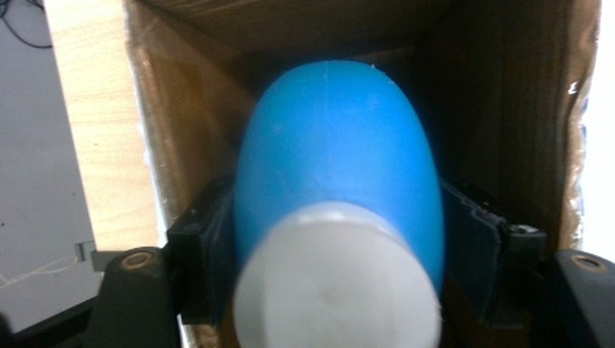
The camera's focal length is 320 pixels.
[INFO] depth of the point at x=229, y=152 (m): 0.119
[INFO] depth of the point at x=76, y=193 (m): 1.052
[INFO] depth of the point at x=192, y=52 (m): 0.104
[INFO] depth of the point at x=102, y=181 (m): 0.294
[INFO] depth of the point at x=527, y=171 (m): 0.091
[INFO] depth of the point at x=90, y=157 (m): 0.291
